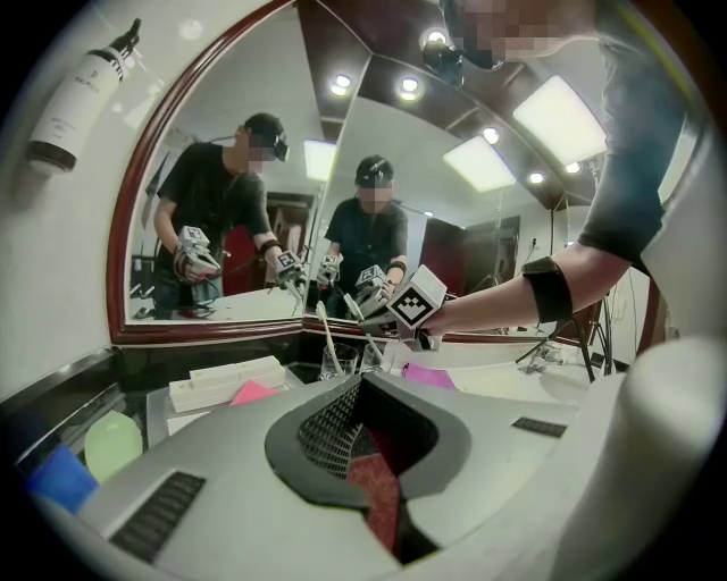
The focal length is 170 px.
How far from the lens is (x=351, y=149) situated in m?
1.330

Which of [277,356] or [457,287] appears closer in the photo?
[277,356]

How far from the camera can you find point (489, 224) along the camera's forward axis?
1817mm

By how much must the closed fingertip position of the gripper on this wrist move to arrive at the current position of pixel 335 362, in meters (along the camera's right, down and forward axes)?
(-0.058, 0.102, 0.227)

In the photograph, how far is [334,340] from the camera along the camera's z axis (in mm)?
437

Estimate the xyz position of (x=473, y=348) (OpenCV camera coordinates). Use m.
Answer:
(0.417, 0.227, 0.547)

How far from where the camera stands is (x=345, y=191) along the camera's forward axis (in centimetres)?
176.9

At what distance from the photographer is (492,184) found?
84.6 cm

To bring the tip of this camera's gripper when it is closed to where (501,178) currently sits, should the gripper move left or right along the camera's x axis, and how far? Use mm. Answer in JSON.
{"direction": "right", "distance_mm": 855}

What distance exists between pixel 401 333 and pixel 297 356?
284mm

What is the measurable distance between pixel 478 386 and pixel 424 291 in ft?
1.432

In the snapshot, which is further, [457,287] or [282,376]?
[457,287]

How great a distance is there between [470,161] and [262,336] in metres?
1.281

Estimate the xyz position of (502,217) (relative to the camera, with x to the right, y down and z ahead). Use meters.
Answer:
(1.624, -0.805, 1.542)

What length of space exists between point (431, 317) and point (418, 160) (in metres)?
1.602

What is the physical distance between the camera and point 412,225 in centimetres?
197.8

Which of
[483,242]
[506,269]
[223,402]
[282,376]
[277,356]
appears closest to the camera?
[223,402]

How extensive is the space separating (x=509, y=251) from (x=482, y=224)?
662mm

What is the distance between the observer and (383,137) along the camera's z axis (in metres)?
1.121

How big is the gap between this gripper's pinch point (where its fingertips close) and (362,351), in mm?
362

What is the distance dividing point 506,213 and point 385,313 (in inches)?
84.08

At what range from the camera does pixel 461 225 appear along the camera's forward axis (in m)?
2.040

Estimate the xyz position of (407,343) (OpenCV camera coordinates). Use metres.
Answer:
(0.096, 0.114, 0.335)

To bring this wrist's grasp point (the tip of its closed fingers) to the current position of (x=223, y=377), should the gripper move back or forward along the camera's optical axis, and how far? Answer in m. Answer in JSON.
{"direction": "forward", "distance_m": 0.089}

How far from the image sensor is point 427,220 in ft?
6.326

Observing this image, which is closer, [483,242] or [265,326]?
[265,326]

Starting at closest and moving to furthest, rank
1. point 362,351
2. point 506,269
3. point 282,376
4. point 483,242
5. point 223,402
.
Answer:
point 223,402, point 282,376, point 362,351, point 506,269, point 483,242
